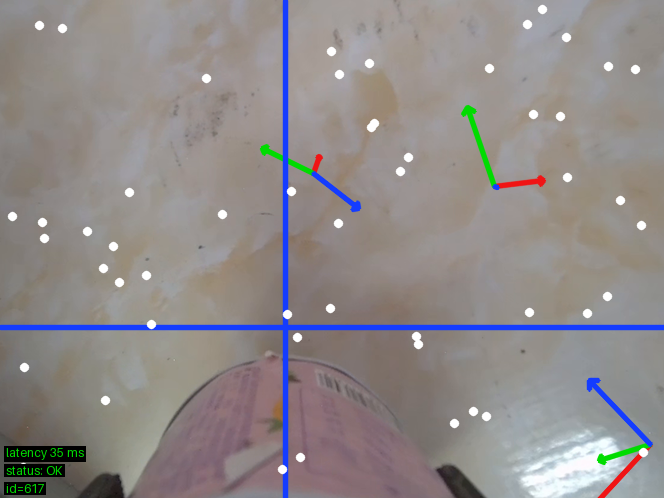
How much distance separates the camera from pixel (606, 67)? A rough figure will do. 13 centimetres.
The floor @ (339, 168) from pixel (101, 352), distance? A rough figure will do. 12 centimetres.
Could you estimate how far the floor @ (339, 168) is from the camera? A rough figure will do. 15 centimetres.
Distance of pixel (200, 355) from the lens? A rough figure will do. 15 centimetres.
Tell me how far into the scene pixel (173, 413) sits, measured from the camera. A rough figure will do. 15 centimetres.
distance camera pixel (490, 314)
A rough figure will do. 13 centimetres.
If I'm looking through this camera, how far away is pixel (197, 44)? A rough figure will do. 16 centimetres.
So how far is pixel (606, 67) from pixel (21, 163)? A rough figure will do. 23 centimetres.
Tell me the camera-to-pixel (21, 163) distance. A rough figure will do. 17 centimetres.
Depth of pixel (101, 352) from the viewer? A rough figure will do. 16 centimetres.
